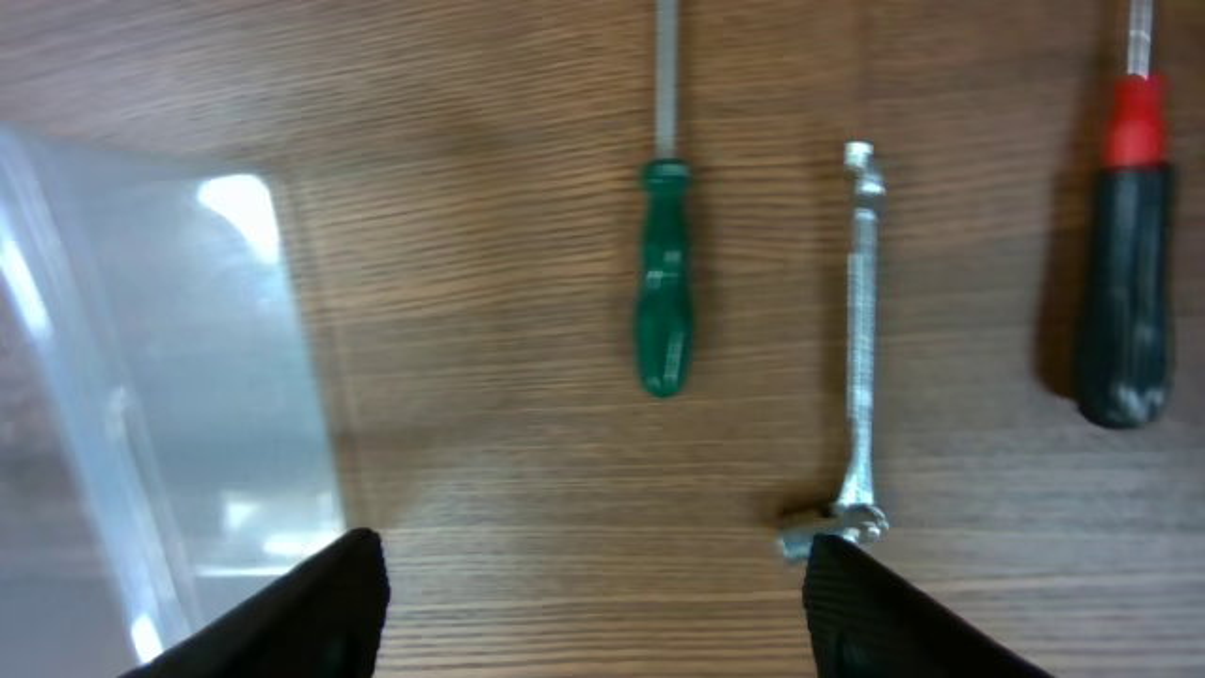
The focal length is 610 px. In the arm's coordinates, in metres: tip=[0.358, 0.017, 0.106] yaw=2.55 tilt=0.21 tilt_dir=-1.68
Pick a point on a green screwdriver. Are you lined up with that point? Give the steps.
Green screwdriver: at (663, 304)
Where the gripper would land: (631, 368)
Gap right in the picture ~ 0.009 m
Gap up in the picture ~ 0.022 m
Picture right, in the arm's axes = (cos(yaw), sin(yaw)) = (cos(2.55), sin(2.55)) = (-0.830, 0.558)
Picture up, in the arm's axes = (-sin(yaw), cos(yaw)) = (-0.558, -0.830)
Move = gap right * picture right + gap up * picture up = 0.009 * (-0.830, 0.558) + 0.022 * (-0.558, -0.830) = (-0.020, -0.013) m
New position = tip + move = (0.358, 0.017) + (-0.020, -0.013) = (0.338, 0.004) m
Distance to move = sqrt((-0.020)**2 + (-0.013)**2) = 0.024 m
Lined up (within 0.02 m)? 0.024 >= 0.02, so no
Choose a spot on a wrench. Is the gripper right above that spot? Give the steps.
Wrench: at (855, 520)
Where the gripper would land: (631, 368)
Gap right in the picture ~ 0.077 m
Gap up in the picture ~ -0.054 m
Picture right, in the arm's axes = (cos(yaw), sin(yaw)) = (cos(2.55), sin(2.55)) = (-0.830, 0.558)
Picture up, in the arm's axes = (-sin(yaw), cos(yaw)) = (-0.558, -0.830)
Move = gap right * picture right + gap up * picture up = 0.077 * (-0.830, 0.558) + (-0.054) * (-0.558, -0.830) = (-0.034, 0.088) m
New position = tip + move = (0.358, 0.017) + (-0.034, 0.088) = (0.324, 0.105) m
Distance to move = sqrt((-0.034)**2 + 0.088**2) = 0.094 m
Lined up (within 0.02 m)? 0.094 >= 0.02, so no
